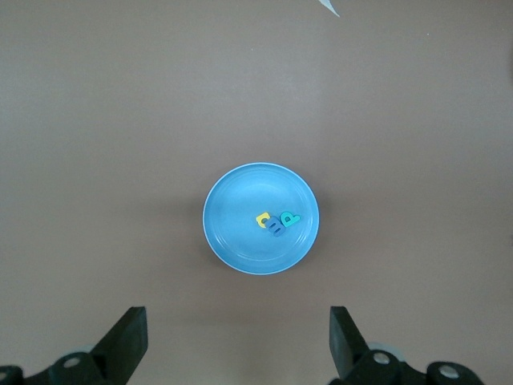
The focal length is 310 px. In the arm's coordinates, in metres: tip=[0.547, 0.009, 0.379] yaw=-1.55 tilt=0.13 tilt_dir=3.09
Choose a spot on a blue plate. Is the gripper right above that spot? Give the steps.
Blue plate: pixel (255, 188)
Spot straight below the gripper: (254, 185)
Offset right in the image ≈ 0.001 m
Offset up in the image ≈ -0.006 m
Image right, in the arm's axes = (cos(yaw), sin(yaw)) = (cos(-1.55), sin(-1.55)) = (0.021, -1.000)
Image up, in the arm's axes = (-sin(yaw), cos(yaw)) = (1.000, 0.021)
Move = offset right · image right + offset up · image up = 0.001 · (0.021, -1.000) + (-0.006) · (1.000, 0.021) = (-0.006, -0.001) m
Target = tip + move = (0.547, 0.009) + (-0.006, -0.001) = (0.541, 0.008) m
Distance to move = √((-0.006)² + (-0.001)²) = 0.006 m
Lined up (within 0.02 m)? 0.006 < 0.02, so yes
